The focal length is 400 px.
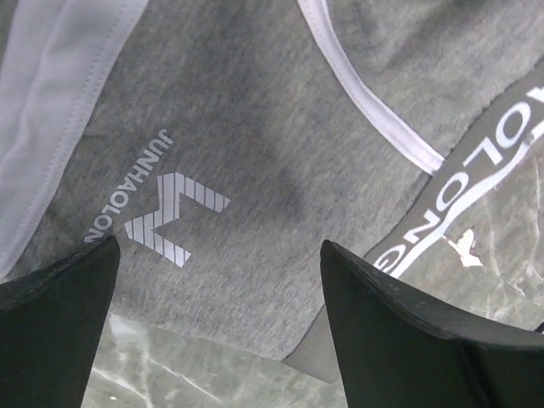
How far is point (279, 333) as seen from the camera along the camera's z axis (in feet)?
0.672

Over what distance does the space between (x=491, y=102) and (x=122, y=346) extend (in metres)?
0.194

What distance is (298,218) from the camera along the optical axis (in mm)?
172

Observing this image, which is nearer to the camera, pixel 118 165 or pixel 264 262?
pixel 118 165

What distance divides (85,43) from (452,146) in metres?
0.154

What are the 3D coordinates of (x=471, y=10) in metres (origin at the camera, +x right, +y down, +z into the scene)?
(0.073, -0.072, 0.152)

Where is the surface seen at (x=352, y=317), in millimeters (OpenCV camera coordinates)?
(22, 31, 111)

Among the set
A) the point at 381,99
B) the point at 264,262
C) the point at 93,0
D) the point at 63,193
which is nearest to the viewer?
the point at 93,0

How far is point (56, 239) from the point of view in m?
0.135

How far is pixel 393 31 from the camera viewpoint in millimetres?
146

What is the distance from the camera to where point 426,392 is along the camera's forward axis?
0.232 ft

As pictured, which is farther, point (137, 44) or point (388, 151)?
point (388, 151)

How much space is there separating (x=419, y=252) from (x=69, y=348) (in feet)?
0.559

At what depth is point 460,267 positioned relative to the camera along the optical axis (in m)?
0.229

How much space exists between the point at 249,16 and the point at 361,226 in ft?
0.346

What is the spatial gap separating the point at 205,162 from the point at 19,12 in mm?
72

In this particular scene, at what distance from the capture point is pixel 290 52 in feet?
0.446

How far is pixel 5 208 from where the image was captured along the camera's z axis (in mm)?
124

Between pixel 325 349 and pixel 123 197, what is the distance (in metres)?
0.146

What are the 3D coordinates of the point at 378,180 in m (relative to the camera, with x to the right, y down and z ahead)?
(0.046, -0.010, 0.177)

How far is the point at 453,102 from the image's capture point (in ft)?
0.560

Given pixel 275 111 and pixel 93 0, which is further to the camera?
pixel 275 111

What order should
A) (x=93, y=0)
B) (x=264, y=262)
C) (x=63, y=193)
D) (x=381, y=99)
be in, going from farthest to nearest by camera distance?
1. (x=264, y=262)
2. (x=381, y=99)
3. (x=63, y=193)
4. (x=93, y=0)
